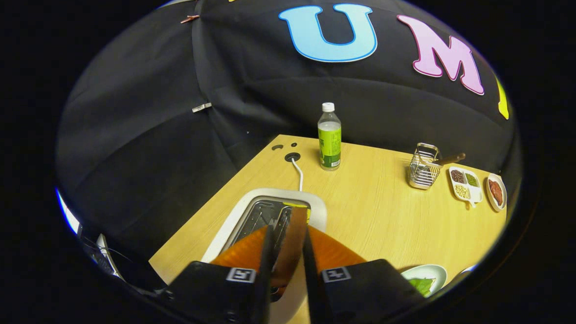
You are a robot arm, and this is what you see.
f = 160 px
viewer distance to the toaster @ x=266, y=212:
18.6 cm
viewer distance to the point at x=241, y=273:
6.2 cm
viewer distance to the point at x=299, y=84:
51.9 cm
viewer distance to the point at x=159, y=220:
53.1 cm
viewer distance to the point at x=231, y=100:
67.5 cm
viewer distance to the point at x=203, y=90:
63.6 cm
